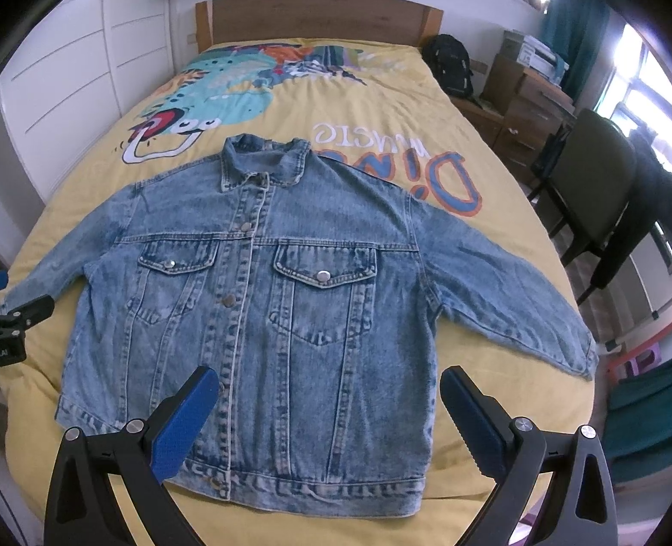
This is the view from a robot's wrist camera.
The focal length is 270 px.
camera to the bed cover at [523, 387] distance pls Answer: I'd say 27.0 centimetres.
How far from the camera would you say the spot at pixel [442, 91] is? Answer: It's 103.1 centimetres away.
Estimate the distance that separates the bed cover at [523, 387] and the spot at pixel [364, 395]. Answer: They're about 22.8 centimetres apart.
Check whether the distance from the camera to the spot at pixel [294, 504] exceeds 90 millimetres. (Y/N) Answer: Y
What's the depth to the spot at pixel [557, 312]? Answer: About 34.0 centimetres from the camera.
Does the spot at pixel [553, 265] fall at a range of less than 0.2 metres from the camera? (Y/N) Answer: N
